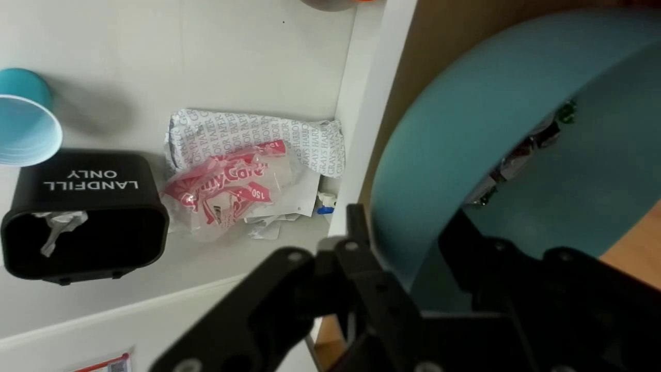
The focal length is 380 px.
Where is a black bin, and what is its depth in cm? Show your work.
Pixel: (93, 181)
Opposite edges: (75, 150), (91, 279)
Apparent span = √((91 - 75)² + (279 - 150)²) = 130 px
Physical span ≈ 19.9 cm
Depth = focal length × physical span / apparent span = 380 × 19.9 / 130 = 58.2 cm
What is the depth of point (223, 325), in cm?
8.9
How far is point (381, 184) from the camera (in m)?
0.154
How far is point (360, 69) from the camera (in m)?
0.706
